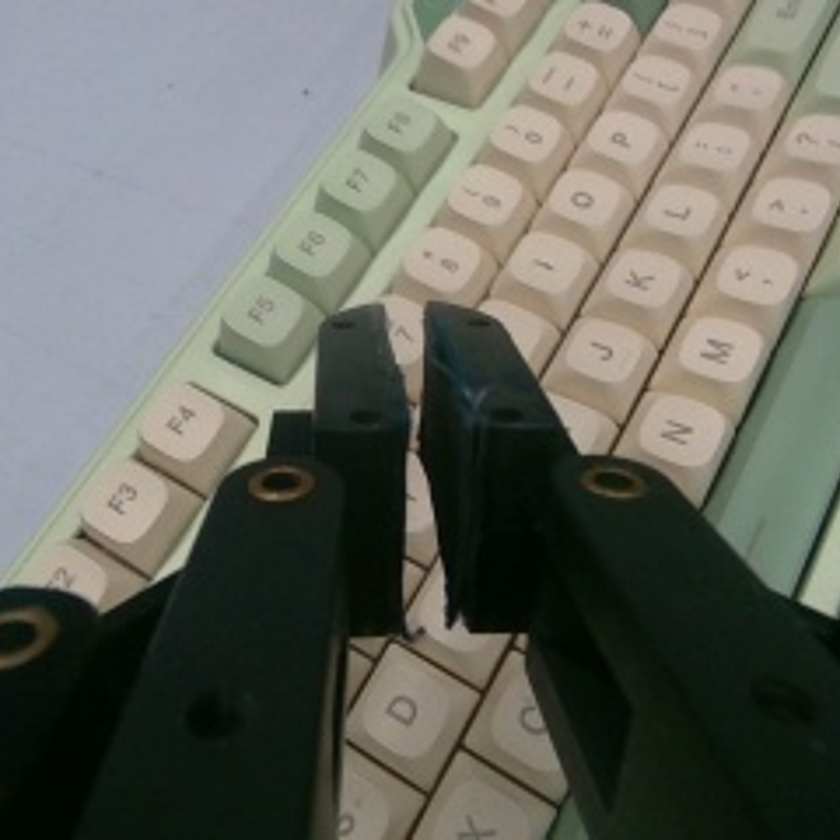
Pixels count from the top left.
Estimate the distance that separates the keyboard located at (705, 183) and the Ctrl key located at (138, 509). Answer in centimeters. About 13.5 centimeters
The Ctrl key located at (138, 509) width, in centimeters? About 1.9 centimeters
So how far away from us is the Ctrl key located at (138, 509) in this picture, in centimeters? About 14.4 centimeters
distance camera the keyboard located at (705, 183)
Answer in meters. About 0.161 meters
